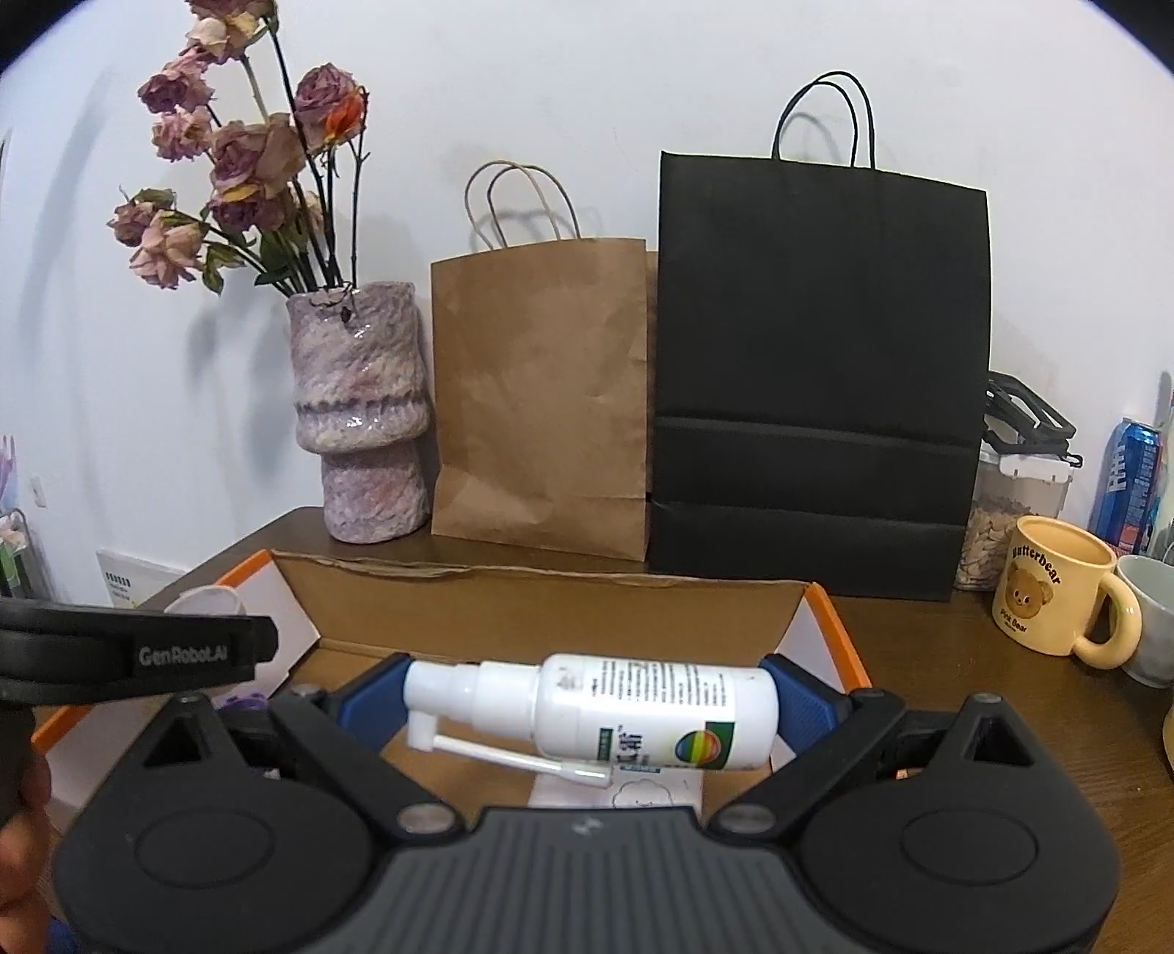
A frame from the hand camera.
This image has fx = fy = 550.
Q1. In image pixel coordinates, with x growing rightward, does the white labelled bottle at (650,713) have a smaller x value than the yellow mug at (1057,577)?
A1. Yes

Q2. If the yellow mug is ranked as more distant from the camera than the white labelled bottle at (650,713), is that ranking correct or wrong?
A2. Correct

Q3. Want the yellow mug closer to the image centre? Push it from which side, left or right?
A3. Right

